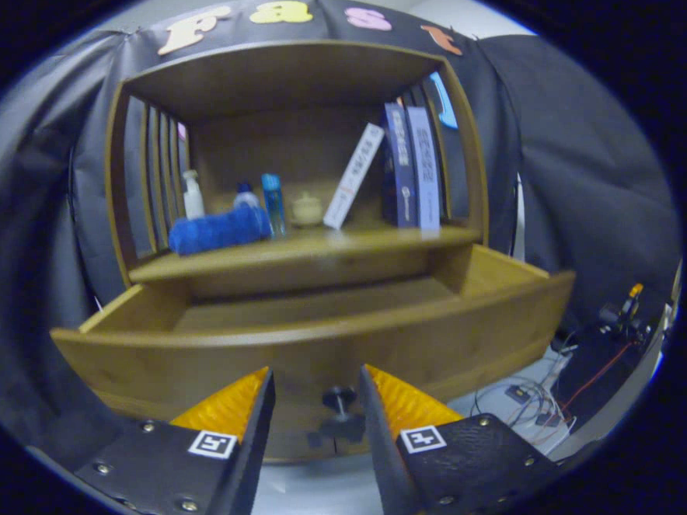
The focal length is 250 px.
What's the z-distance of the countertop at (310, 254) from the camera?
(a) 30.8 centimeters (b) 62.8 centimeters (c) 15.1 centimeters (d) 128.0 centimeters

a

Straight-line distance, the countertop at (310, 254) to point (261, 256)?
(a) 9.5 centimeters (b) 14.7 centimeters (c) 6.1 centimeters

c

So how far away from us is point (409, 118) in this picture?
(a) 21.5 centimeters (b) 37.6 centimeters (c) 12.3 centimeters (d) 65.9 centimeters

b

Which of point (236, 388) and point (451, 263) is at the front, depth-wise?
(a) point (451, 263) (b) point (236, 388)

b

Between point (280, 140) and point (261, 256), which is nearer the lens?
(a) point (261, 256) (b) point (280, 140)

a

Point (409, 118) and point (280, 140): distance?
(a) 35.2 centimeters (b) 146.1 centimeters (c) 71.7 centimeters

a

